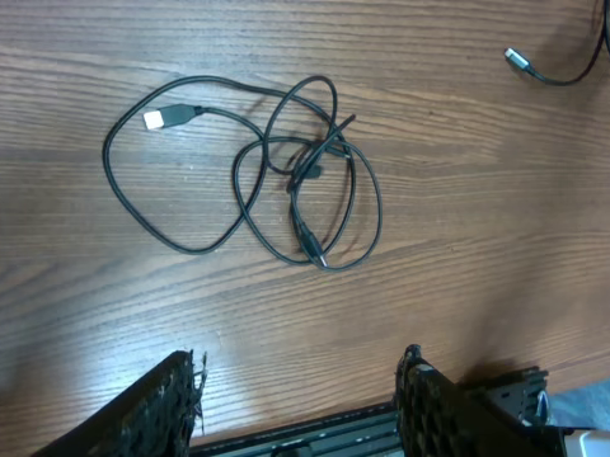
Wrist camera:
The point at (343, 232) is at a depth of 43.7 centimeters.
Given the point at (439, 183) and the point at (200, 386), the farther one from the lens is the point at (439, 183).
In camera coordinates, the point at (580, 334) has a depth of 64.5 centimeters.
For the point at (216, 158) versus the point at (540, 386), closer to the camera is the point at (216, 158).
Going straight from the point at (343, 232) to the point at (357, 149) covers 8.9 centimeters.
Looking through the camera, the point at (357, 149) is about 40.5 centimeters away.
